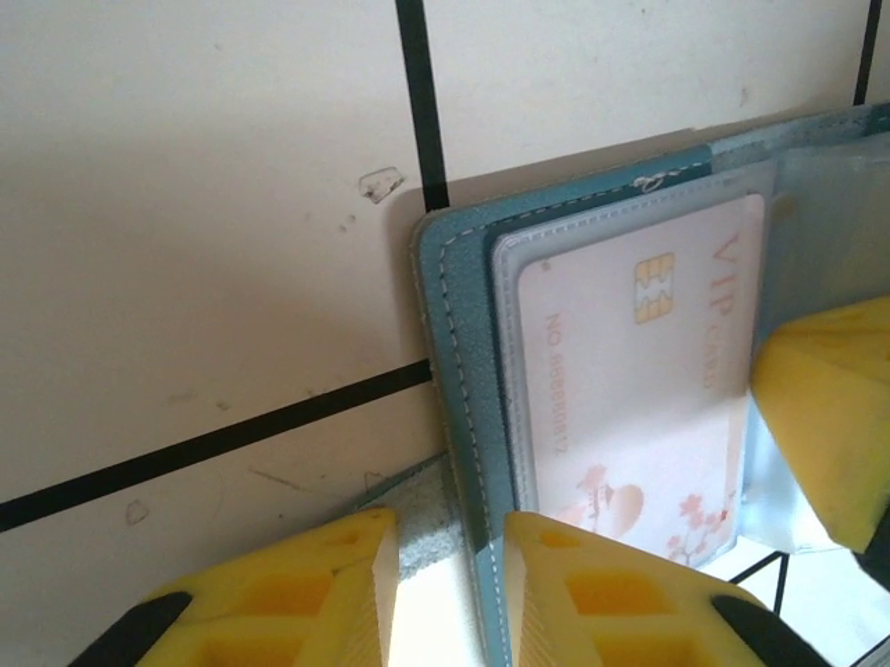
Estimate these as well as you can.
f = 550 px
Input: If this photo were rotated 360 degrees, which side would the card holder located at x=816, y=218 be on, right or left?
Options: right | left
Output: right
Input: Tapping the card holder located at x=816, y=218 on its right edge sends it which way, away from the centre or toward the centre of the image?
Options: toward the centre | away from the centre
Output: toward the centre
